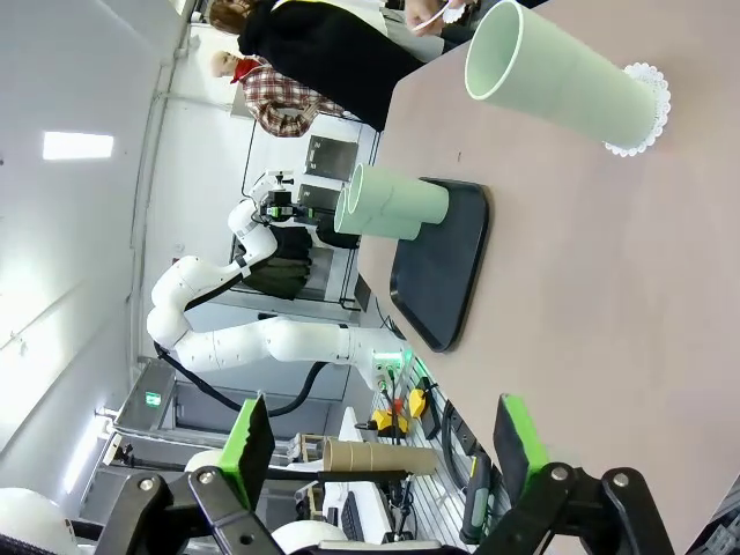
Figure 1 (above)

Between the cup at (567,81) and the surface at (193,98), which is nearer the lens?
the cup at (567,81)
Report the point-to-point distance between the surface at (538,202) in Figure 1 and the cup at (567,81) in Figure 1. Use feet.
0.7 ft
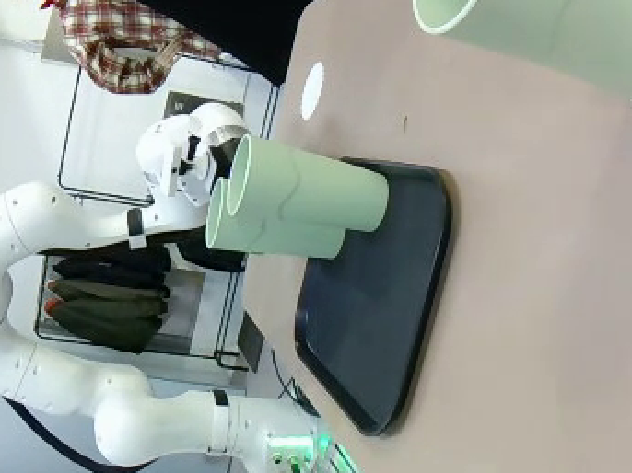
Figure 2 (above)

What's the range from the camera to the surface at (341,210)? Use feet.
2.3 ft
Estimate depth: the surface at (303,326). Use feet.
2.9 ft
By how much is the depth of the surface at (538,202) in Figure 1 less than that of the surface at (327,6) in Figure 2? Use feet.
2.1 ft
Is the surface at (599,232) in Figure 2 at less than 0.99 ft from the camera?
no
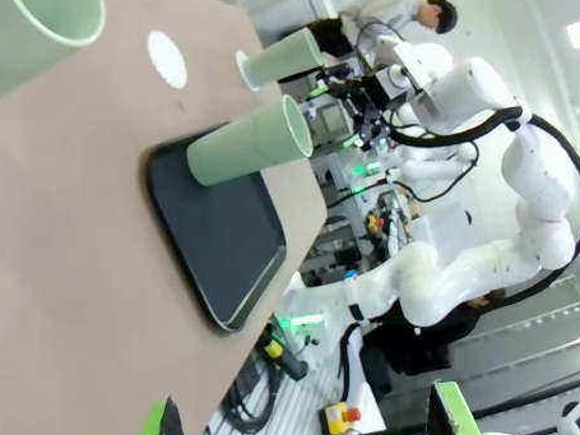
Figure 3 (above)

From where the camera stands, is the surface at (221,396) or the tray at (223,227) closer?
the surface at (221,396)
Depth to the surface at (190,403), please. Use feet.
1.6 ft
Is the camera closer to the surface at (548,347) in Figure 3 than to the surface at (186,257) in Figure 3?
no
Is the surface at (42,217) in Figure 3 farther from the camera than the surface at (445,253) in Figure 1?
no
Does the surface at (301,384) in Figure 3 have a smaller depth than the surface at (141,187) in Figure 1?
yes
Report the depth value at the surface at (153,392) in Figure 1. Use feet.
15.5 ft
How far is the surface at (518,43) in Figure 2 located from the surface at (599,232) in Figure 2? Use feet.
0.5 ft
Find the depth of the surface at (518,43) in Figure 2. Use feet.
1.0 ft
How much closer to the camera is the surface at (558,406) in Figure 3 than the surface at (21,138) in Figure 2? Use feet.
3.9 ft
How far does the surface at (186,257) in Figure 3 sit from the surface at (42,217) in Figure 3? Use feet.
0.7 ft
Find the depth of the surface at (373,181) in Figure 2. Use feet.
2.3 ft
